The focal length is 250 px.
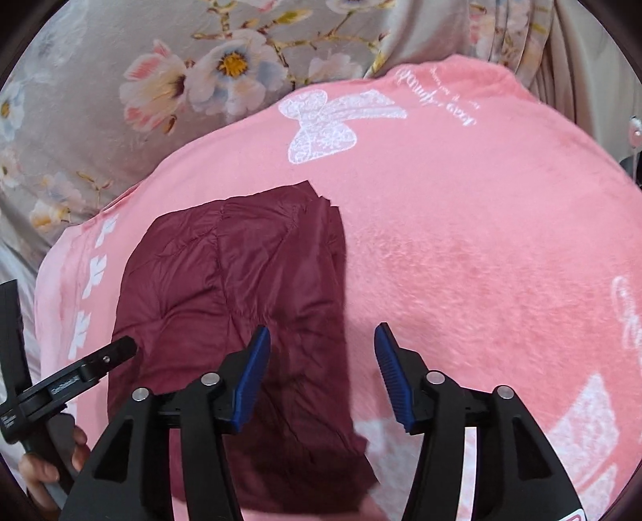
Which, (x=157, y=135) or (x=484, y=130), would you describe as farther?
(x=157, y=135)

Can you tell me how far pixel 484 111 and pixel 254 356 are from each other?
49.5 centimetres

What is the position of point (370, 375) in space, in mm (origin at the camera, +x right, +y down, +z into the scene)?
(35, 78, 167)

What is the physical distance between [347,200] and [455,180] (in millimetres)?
130

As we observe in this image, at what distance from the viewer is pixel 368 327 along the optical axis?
0.613ft

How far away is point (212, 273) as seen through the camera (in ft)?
0.568

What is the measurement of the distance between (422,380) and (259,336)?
70mm

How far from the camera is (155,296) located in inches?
7.20

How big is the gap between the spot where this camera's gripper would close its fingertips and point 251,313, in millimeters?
55

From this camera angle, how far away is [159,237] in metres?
0.211

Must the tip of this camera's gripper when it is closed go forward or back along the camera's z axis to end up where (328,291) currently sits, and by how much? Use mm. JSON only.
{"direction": "forward", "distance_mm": 32}

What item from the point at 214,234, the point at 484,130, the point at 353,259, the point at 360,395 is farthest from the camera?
the point at 484,130

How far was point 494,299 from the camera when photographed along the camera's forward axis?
6.46 inches

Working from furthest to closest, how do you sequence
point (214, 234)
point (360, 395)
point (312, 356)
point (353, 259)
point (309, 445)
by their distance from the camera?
1. point (353, 259)
2. point (214, 234)
3. point (360, 395)
4. point (312, 356)
5. point (309, 445)

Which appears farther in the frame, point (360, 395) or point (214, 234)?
point (214, 234)

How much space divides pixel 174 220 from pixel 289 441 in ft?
0.728

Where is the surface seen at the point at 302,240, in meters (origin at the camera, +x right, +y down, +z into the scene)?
(-0.014, -0.021, 0.180)

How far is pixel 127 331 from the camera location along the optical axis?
0.592ft

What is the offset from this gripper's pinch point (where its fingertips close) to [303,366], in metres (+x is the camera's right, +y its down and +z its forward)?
(-0.012, 0.020, 0.007)

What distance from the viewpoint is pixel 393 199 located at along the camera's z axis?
0.253 m

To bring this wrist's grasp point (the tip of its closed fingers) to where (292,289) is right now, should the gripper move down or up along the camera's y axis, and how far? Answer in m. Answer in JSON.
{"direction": "up", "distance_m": 0.023}

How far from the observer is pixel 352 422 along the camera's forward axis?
14.8 centimetres

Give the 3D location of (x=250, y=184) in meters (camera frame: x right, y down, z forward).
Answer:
(-0.106, -0.124, 0.343)

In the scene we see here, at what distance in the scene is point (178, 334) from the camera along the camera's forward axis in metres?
0.157

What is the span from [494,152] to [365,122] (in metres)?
0.206

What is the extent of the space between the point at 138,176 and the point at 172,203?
26.2 cm
